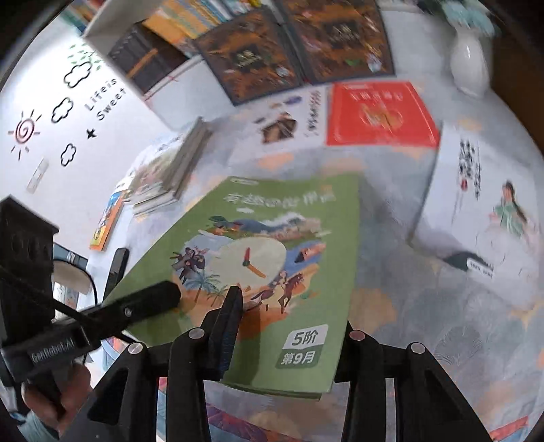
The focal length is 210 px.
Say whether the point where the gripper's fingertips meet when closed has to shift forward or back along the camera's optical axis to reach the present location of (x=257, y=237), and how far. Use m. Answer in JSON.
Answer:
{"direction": "forward", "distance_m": 0.046}

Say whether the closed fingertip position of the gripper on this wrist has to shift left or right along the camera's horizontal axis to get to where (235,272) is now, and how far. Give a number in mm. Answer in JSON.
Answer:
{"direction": "left", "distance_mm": 29}

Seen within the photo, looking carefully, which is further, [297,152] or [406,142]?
[297,152]

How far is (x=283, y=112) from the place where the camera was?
1.176 ft

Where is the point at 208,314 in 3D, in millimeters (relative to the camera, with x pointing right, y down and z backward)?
(-32, 36, -94)

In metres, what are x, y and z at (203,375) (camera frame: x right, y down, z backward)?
(-0.026, 0.050, -0.063)

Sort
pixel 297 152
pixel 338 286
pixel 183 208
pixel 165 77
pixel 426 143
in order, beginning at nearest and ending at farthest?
pixel 338 286, pixel 426 143, pixel 297 152, pixel 183 208, pixel 165 77

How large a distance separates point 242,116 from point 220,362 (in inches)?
19.28

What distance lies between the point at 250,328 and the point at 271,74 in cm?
51.4

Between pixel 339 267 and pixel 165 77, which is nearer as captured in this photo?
pixel 339 267

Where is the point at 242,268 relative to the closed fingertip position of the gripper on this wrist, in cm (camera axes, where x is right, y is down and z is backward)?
(-2.4, -1.6, -2.0)

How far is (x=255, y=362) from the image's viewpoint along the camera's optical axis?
85 millimetres

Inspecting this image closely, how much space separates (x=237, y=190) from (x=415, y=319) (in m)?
0.228

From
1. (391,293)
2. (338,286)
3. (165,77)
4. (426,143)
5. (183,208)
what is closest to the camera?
(338,286)

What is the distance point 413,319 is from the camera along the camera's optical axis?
0.464 feet

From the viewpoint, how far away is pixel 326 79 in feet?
1.165

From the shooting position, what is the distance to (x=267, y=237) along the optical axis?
0.172m

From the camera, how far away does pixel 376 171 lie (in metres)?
0.215

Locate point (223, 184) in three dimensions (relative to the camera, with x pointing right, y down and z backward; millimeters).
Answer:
(-65, -71, -255)

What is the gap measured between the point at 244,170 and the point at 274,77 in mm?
286

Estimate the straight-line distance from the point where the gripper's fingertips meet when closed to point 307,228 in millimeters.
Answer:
60

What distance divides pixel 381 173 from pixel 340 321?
0.195 meters

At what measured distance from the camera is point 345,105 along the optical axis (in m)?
0.288

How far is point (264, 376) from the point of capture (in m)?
0.077

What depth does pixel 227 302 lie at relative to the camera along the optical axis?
10.1 cm

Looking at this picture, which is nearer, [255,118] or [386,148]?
[386,148]

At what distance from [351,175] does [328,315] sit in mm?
168
